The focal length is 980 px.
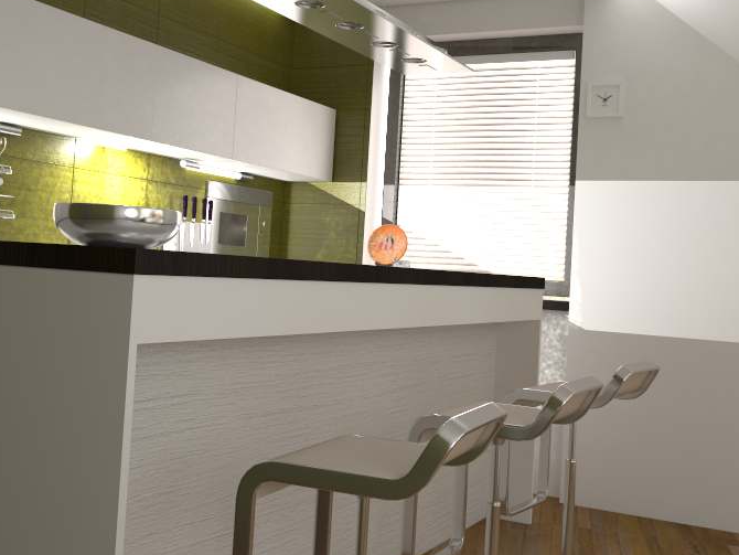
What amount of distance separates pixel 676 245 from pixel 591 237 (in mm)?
412

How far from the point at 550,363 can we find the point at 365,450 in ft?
10.8

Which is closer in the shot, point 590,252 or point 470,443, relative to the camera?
point 470,443

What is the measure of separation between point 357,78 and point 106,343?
158 inches

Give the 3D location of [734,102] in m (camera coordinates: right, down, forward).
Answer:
(1.74, -0.84, 4.75)

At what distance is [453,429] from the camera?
1789mm

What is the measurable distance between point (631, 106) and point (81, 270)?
360 cm

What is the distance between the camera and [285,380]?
293 cm

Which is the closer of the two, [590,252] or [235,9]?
[590,252]

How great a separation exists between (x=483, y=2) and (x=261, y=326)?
355 centimetres

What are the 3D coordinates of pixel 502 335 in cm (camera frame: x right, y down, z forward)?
(62, 27, 467)

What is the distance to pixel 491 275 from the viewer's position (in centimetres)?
392

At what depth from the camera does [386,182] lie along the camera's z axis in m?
5.83

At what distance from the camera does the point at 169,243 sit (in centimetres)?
480

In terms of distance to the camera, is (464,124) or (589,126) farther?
(464,124)

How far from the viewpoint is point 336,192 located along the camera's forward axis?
19.0 ft

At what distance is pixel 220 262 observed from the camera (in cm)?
222

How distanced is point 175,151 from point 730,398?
9.44 feet

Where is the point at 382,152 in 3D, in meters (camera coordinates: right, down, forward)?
(0.08, -0.75, 5.88)

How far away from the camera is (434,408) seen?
4.01m

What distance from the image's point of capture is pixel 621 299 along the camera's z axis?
4960 millimetres

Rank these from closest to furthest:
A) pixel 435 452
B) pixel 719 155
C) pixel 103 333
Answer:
pixel 435 452
pixel 103 333
pixel 719 155

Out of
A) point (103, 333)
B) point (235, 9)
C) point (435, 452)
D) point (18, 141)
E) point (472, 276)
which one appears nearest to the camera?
point (435, 452)
